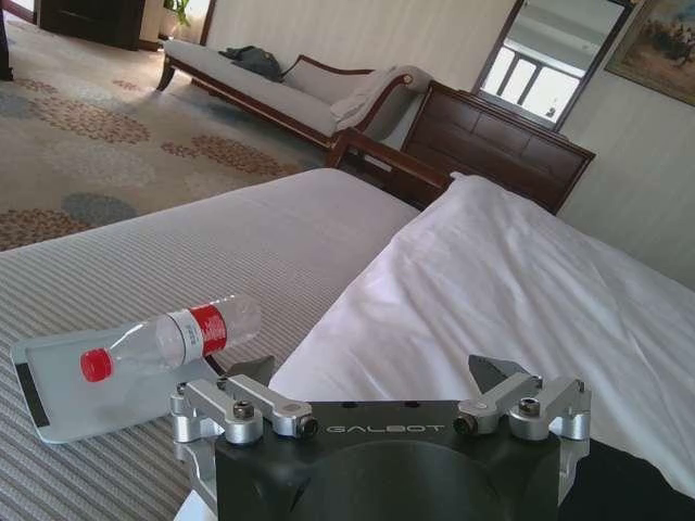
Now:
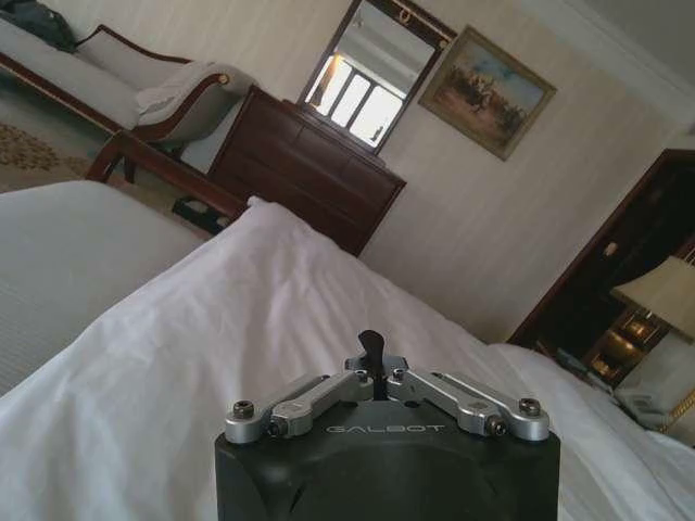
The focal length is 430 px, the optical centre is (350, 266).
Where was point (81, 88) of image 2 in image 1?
[292, 108]
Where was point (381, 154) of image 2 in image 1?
[563, 129]
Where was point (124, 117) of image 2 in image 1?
[325, 126]
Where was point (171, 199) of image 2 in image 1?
hidden
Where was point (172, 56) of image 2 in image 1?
[357, 70]
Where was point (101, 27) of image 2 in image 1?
[300, 57]
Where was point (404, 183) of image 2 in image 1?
[593, 156]
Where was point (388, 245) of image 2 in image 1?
[573, 225]
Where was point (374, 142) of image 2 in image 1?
[552, 119]
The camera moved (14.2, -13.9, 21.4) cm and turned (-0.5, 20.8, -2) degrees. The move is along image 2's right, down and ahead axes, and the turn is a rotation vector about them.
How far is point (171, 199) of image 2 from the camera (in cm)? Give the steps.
Match in image 1: hidden, so can't triangulate
Depth by eye ~ 272.1 cm
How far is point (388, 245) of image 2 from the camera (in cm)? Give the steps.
Match in image 1: (573, 225)
Lens distortion: small
Corrected for the turn = (573, 225) rotated by (0.5, -20.8, 2) degrees = (401, 230)
Shift in y = 230 - 245 = -15 px
Pixels from centre = 230 - 266 = -36 px
Depth = (focal length * move down - pixels from centre * move ahead) / shift = (430 * (-13.9) - (-36) * 21.4) / (-15) = (-5977 - (-770.4)) / (-15) = -5206.6 / (-15) = 347.1 cm
